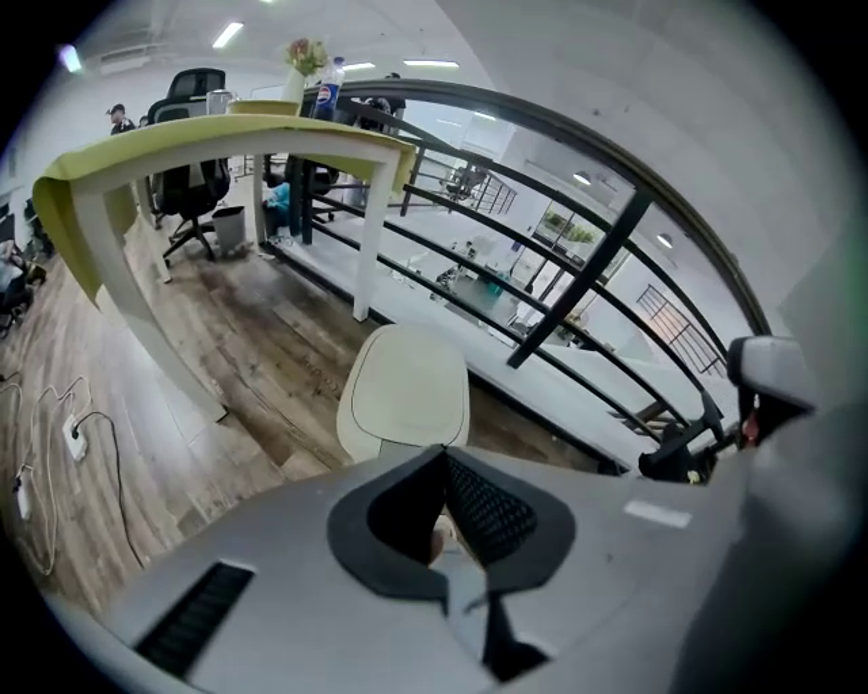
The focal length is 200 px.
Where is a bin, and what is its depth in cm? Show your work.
Location: (404, 388)
Endpoints: (341, 394), (469, 388)
Span in the image = √((469 - 341)² + (394 - 388)²) = 128 px
Real span ≈ 23.0 cm
Distance from the camera = focal length × real span / span in the image = 200 × 23.0 / 128 = 35.9 cm
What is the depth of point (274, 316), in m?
0.815
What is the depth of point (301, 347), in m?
0.767
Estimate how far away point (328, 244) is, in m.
1.170
